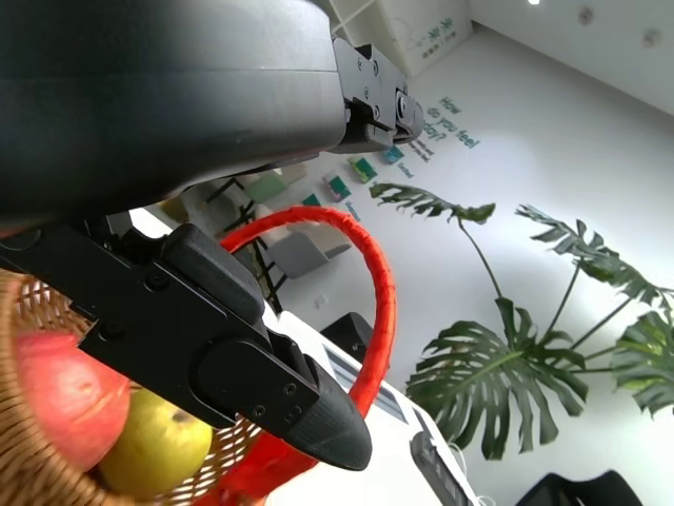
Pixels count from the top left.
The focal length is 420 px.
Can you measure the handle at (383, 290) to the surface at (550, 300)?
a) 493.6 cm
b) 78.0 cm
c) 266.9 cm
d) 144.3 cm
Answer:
c
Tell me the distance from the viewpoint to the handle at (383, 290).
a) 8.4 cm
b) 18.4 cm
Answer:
b
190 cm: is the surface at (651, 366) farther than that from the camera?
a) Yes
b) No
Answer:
b
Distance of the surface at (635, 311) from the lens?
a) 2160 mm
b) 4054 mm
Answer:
a
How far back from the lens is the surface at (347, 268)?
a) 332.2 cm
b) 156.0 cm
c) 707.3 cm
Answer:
a
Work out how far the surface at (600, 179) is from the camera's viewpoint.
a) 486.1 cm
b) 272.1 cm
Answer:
b
